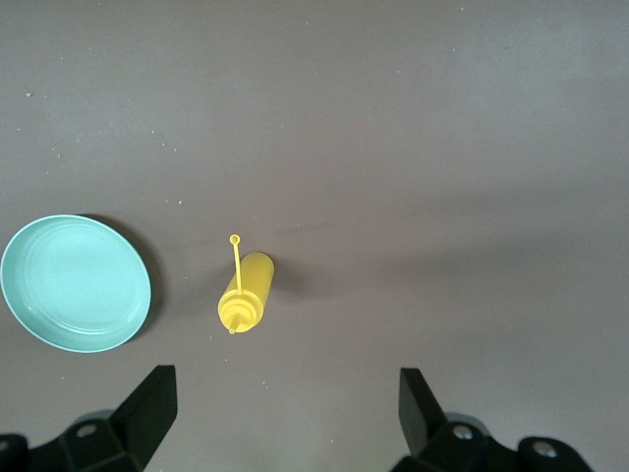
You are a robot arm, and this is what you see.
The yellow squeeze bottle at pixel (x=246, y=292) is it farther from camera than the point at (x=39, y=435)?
No
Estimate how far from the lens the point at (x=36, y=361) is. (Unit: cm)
56.6 cm
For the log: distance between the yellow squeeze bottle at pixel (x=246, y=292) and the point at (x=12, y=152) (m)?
0.378 m
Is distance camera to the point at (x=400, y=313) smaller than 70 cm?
Yes
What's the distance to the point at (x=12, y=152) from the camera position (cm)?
49.1 cm
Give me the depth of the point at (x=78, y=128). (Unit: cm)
48.4 cm
